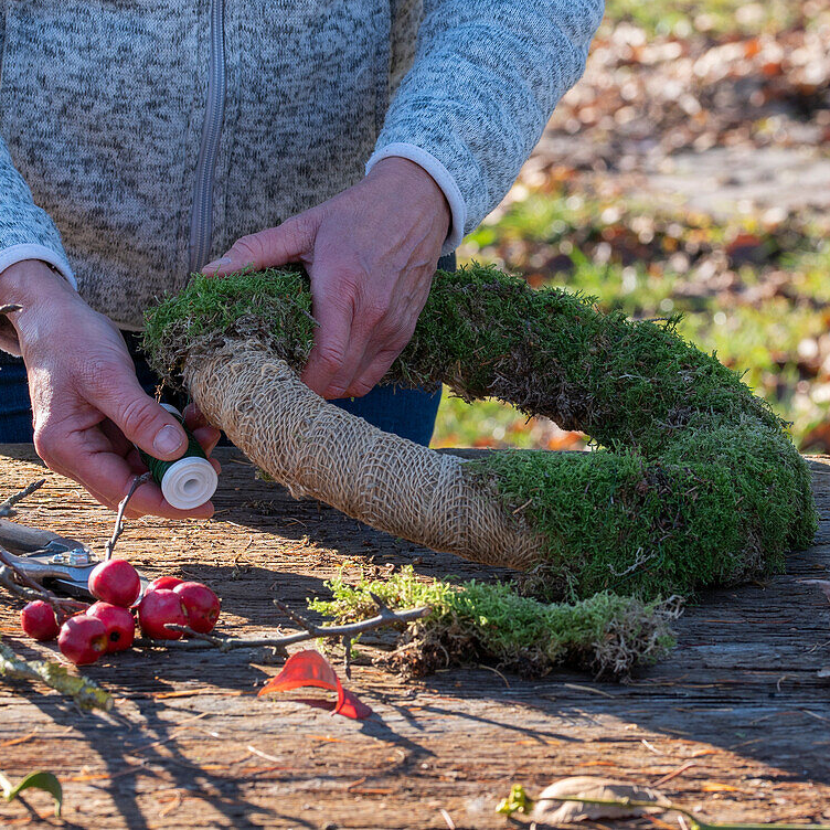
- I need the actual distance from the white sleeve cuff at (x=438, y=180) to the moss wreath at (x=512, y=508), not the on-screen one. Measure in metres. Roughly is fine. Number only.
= 0.26
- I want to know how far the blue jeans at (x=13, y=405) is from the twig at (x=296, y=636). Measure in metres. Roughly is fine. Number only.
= 0.50
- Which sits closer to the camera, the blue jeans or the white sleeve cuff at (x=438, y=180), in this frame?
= white sleeve cuff
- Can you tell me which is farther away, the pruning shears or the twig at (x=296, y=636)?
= pruning shears
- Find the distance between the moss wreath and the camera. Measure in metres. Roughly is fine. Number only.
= 0.85
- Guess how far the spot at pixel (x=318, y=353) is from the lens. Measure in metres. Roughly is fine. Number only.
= 0.96
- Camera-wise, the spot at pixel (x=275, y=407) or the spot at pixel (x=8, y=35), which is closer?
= spot at pixel (x=275, y=407)
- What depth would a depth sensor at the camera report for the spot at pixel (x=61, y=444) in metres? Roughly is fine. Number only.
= 0.92
